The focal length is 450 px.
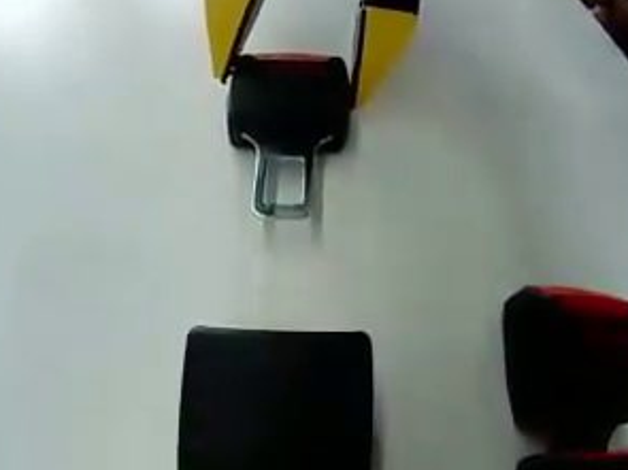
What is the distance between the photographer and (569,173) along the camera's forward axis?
19.9 centimetres

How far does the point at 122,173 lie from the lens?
179 millimetres

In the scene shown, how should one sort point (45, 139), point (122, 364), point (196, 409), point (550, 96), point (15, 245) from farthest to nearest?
point (550, 96) → point (45, 139) → point (15, 245) → point (122, 364) → point (196, 409)

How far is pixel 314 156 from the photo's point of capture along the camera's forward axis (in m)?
0.18

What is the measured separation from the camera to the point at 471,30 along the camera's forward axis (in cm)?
26.2

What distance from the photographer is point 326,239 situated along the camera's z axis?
0.17 meters

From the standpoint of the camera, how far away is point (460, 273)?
0.533 feet

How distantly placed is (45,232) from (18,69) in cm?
14.8

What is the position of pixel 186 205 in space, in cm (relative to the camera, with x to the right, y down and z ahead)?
(-4.9, -1.3, 17.1)

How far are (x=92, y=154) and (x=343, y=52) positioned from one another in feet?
0.45

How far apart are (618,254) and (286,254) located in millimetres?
152

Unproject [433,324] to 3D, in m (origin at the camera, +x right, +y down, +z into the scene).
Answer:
(0.042, 0.029, 0.150)

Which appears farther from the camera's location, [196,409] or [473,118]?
[473,118]

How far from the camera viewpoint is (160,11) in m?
0.26

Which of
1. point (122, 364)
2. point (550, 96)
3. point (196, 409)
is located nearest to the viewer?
point (196, 409)

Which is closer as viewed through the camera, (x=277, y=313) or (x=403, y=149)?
(x=277, y=313)

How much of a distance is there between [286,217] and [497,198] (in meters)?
0.09

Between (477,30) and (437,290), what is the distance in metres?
0.20

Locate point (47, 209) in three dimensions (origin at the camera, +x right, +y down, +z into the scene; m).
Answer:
(-0.111, -0.016, 0.169)

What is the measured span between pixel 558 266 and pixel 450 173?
60mm

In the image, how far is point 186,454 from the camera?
98 millimetres

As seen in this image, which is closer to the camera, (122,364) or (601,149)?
(122,364)

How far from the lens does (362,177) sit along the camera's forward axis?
18.3cm
